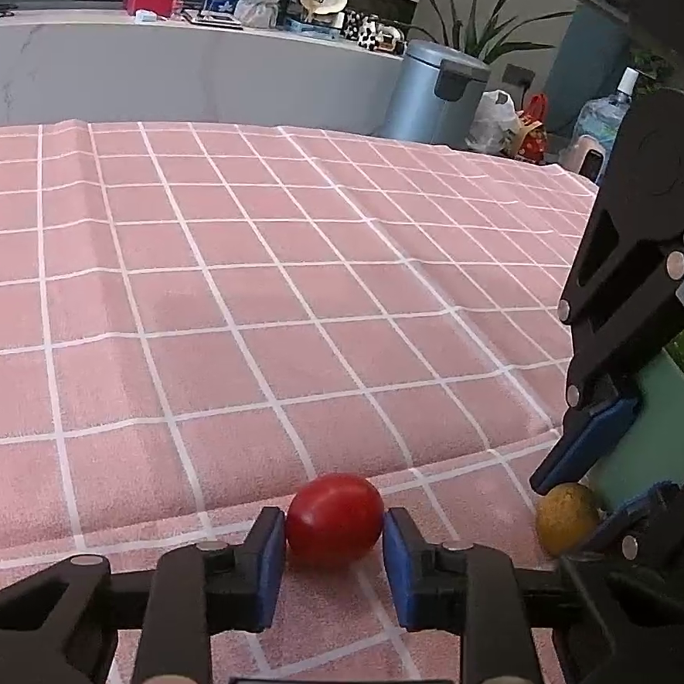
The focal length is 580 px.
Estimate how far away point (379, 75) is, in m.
1.578
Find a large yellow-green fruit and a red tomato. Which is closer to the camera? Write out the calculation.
Large yellow-green fruit: pixel (567, 512), depth ≈ 18.3 cm
Red tomato: pixel (335, 512), depth ≈ 15.8 cm
Comparison: 15.8 < 18.3
Closer to the camera: red tomato
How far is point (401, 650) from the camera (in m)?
0.153
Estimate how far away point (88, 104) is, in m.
1.282
